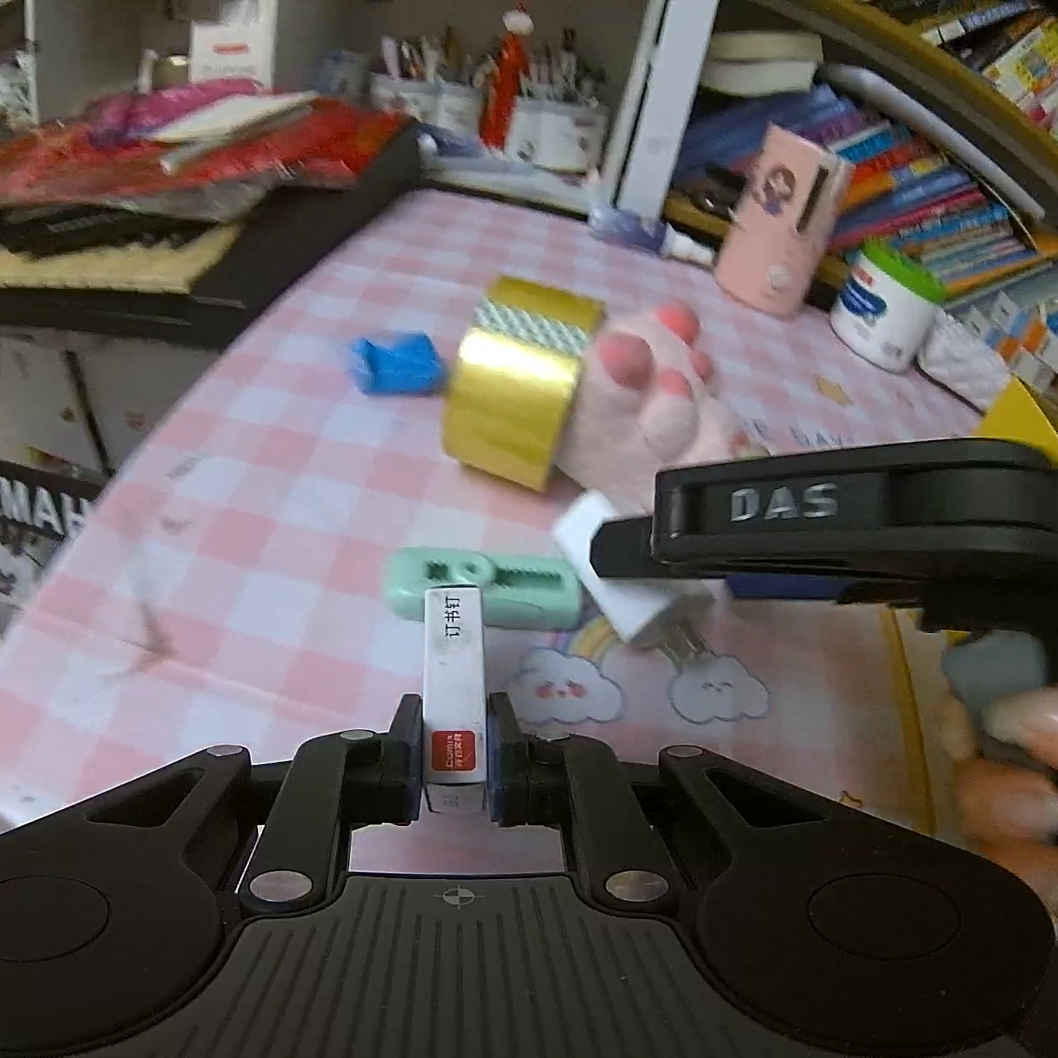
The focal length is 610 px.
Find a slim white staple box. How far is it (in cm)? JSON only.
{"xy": [453, 692], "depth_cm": 13.3}
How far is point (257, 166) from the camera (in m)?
0.366
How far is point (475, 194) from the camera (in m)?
0.557
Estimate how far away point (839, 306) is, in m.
0.462
